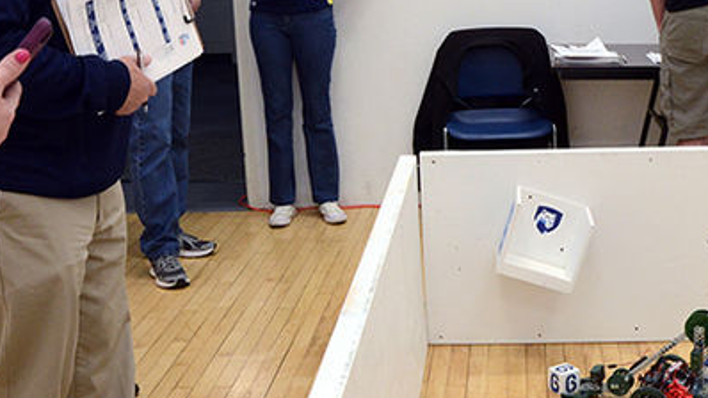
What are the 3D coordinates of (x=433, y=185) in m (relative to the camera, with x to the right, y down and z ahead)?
(0.21, -0.04, 2.83)

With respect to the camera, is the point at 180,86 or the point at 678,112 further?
the point at 180,86

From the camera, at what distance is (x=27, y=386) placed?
193 cm

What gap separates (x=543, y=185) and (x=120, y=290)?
1181mm

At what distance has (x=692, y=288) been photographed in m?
2.81

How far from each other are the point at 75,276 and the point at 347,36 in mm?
2948

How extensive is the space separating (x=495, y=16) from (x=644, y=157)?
1994 mm

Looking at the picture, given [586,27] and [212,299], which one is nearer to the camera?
[212,299]

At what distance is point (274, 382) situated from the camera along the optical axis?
3.03 m

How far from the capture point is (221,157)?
6.12 metres

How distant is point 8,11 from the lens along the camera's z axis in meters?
1.71

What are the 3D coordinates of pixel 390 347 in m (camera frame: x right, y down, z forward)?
(0.07, 0.28, 2.09)

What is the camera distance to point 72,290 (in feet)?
6.29

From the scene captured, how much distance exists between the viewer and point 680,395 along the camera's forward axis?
7.14 feet

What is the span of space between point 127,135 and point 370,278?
0.54 m

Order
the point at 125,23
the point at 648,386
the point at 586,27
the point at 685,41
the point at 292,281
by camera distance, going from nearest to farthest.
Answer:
the point at 125,23
the point at 648,386
the point at 685,41
the point at 292,281
the point at 586,27

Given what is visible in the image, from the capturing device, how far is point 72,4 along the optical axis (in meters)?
1.78

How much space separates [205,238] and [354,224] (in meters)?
0.63

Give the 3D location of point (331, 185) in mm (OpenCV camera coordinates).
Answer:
(-95, -59, 4695)

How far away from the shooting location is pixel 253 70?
15.6ft

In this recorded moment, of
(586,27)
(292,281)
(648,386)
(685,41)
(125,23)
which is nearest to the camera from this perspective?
(125,23)

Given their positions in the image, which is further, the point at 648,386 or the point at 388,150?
the point at 388,150

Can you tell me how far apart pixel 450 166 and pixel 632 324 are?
2.13 feet
